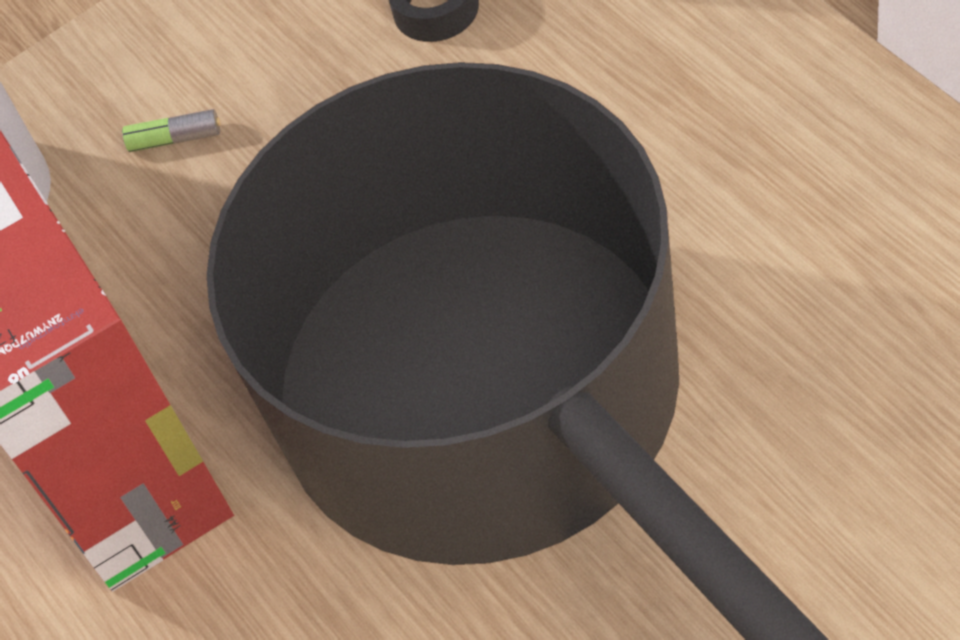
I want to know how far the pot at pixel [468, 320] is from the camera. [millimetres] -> 909 mm.
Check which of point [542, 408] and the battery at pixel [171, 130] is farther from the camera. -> The battery at pixel [171, 130].
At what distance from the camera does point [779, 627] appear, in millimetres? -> 654 mm.
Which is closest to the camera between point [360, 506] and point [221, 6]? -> Point [360, 506].
